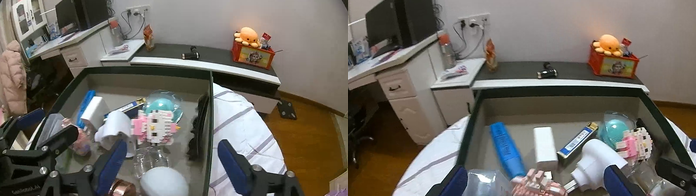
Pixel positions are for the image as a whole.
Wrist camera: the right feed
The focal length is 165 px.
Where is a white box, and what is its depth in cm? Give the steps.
Pixel: (544, 146)
Edge pixels: (534, 150), (555, 147)
Size in pixels = sqrt((555 - 534)^2 + (150 - 147)^2) = 21 px
True size: about 2.3 cm
Distance from the camera = focal length * true size / size in pixels = 165 * 2.3 / 21 = 18.1 cm
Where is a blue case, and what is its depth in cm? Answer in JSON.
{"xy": [506, 148], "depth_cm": 21.0}
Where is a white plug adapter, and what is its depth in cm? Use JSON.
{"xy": [594, 161], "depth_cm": 16.2}
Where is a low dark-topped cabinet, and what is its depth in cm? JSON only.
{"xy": [559, 74], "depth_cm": 105.0}
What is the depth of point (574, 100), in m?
0.26
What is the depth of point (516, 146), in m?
0.23
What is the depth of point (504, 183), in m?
0.14
